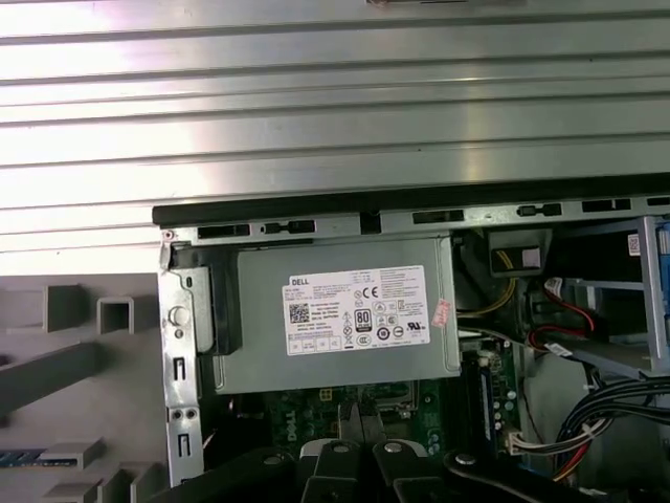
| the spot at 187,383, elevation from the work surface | 17 cm |
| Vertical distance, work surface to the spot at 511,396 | 2 cm |
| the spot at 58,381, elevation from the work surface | 5 cm |
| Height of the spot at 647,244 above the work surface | 16 cm |
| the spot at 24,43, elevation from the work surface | 0 cm |
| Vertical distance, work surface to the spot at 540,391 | 0 cm |
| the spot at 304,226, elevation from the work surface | 17 cm |
